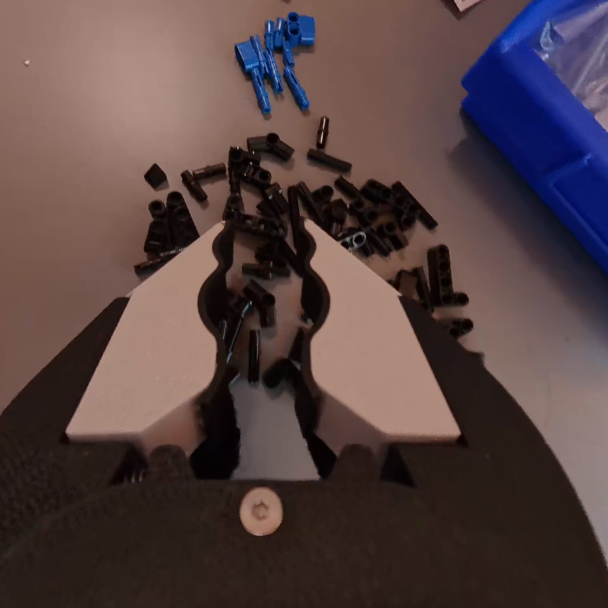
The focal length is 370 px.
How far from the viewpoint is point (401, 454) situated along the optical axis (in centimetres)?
6.7

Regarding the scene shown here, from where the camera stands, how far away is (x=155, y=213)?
155 mm

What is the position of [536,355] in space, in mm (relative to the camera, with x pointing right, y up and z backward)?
(117, -23, -208)

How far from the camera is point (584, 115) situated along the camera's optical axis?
16.2cm

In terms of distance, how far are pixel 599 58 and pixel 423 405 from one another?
8.20 inches

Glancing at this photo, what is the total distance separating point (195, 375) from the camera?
73 mm

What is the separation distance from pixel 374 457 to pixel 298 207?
0.134m

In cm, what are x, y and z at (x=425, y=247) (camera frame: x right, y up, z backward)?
(6.2, 3.2, -19.7)

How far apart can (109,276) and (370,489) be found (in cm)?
14.5

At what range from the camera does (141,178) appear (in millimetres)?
162

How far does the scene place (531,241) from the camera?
21.3 centimetres

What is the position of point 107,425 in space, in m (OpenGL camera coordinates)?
(-0.035, -0.021, -0.064)

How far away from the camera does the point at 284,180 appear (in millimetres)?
180

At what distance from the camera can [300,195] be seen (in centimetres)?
17.9

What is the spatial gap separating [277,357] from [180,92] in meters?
0.142

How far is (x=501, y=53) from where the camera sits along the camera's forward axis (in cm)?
15.5

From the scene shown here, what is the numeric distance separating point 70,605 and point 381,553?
0.037 m
